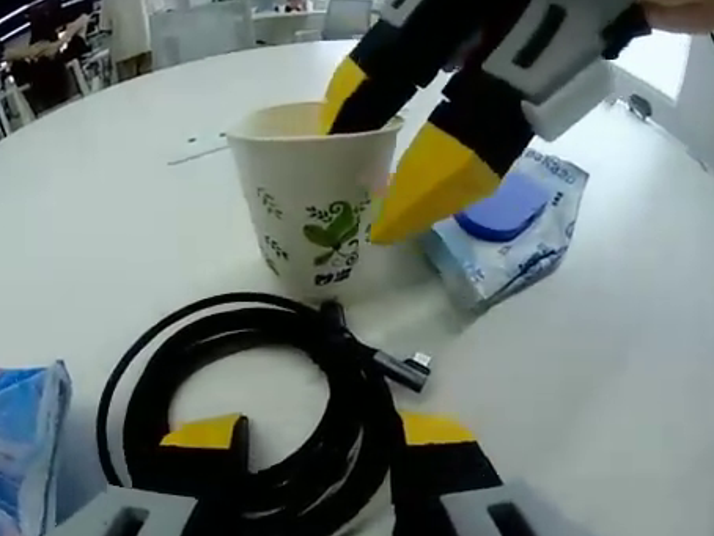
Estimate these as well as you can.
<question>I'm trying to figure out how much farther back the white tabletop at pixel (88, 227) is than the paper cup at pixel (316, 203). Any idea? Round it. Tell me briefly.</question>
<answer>Something like 0.08 m.</answer>
